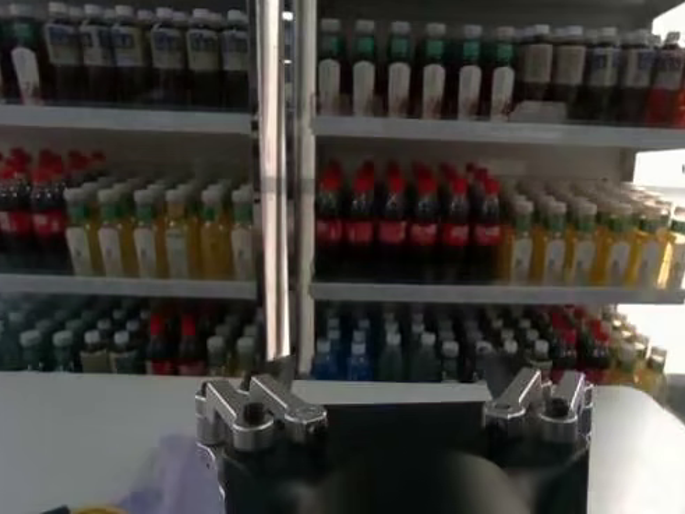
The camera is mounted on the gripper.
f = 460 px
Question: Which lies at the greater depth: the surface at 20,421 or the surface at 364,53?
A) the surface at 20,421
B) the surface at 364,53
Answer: B) the surface at 364,53

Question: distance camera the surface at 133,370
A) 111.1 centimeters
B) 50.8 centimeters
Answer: A) 111.1 centimeters

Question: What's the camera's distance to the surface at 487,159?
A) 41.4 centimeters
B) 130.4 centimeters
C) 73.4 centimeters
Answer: B) 130.4 centimeters

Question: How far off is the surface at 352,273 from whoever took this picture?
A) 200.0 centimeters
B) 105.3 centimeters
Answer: B) 105.3 centimeters

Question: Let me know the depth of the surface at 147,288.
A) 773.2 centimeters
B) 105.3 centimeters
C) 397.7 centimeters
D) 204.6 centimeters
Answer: B) 105.3 centimeters

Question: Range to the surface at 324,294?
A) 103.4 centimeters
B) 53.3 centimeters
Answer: A) 103.4 centimeters

